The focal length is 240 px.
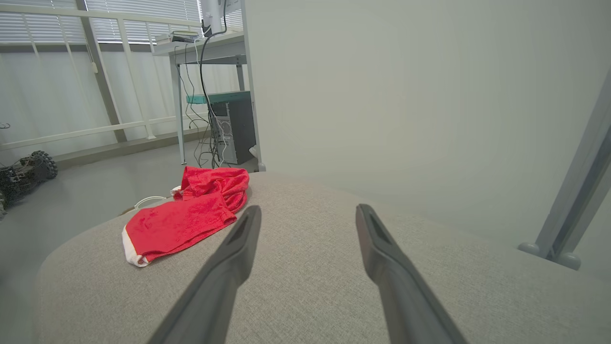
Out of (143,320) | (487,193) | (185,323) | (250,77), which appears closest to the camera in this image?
(185,323)

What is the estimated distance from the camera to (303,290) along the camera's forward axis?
0.25 metres

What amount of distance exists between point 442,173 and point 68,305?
2.405 feet

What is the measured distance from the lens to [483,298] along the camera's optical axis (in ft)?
0.78

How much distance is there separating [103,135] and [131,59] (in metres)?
0.55

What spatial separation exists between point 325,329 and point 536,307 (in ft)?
0.70

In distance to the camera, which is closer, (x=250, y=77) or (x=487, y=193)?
(x=487, y=193)

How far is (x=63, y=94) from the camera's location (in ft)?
4.43

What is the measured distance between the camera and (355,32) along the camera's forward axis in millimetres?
637

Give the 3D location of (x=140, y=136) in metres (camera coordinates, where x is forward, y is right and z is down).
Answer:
(1.766, -1.243, -0.261)

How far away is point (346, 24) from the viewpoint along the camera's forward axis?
0.65 metres

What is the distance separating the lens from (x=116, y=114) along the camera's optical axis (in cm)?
159.0

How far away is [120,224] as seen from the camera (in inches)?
16.13

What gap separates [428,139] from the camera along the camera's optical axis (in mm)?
602

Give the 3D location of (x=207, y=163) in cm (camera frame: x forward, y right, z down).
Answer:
(167.7, -68.8, -5.5)

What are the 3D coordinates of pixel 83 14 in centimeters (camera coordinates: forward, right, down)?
(129.3, -128.5, -91.3)

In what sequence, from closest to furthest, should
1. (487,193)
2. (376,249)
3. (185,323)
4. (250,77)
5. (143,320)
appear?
1. (185,323)
2. (376,249)
3. (143,320)
4. (487,193)
5. (250,77)

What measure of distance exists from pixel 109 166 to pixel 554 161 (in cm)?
212.5

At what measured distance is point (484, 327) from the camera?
205 millimetres

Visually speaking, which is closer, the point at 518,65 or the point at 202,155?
the point at 518,65

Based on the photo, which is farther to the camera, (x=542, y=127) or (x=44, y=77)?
(x=44, y=77)

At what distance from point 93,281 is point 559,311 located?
0.53m

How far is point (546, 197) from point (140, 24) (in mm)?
2206
